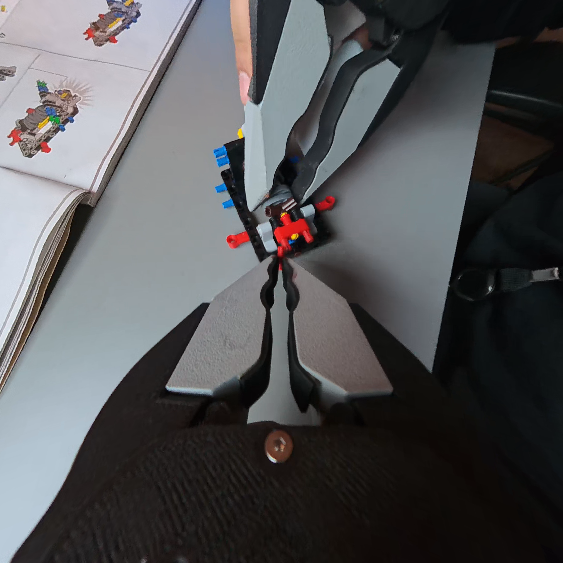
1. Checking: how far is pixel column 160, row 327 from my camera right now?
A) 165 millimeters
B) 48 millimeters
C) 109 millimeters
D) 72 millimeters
A
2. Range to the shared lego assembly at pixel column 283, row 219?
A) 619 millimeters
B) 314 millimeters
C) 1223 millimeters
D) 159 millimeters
D
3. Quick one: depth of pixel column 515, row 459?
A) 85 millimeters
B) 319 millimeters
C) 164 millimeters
C
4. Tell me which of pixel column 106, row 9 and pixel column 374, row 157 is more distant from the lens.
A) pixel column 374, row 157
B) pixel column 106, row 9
B
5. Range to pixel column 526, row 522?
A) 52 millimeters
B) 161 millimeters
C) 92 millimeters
B
